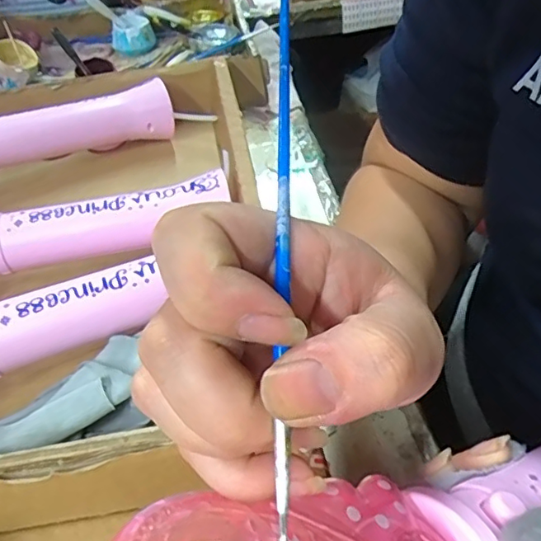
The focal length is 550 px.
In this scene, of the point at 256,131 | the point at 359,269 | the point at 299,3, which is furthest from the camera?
the point at 299,3

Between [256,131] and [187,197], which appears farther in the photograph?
[256,131]

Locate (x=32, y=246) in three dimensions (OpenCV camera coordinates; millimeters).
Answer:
(-146, -14, 331)

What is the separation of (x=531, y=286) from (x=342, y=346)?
0.191 metres

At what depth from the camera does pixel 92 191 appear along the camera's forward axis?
0.428m

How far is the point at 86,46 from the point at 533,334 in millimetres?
538

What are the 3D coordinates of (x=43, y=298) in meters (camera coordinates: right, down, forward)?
(-0.119, 0.014, 0.283)

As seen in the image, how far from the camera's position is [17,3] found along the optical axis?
565 millimetres

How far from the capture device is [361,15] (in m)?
0.673

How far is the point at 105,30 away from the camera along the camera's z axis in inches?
23.81

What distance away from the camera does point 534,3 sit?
20.2 cm

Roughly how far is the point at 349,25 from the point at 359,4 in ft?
0.088

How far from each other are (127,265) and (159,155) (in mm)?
181

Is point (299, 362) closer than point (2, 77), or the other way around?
point (299, 362)

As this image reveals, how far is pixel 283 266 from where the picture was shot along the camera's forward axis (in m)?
0.138

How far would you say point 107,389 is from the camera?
0.273m

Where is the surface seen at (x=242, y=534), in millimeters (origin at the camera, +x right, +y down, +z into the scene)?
(-7, 62, 131)

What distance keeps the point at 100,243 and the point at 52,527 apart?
16.0 centimetres

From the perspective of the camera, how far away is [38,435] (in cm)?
26.4

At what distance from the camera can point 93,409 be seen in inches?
10.55

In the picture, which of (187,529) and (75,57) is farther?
(75,57)

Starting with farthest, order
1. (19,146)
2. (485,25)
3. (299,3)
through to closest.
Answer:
(299,3)
(19,146)
(485,25)

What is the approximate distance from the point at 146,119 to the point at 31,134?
0.088 metres
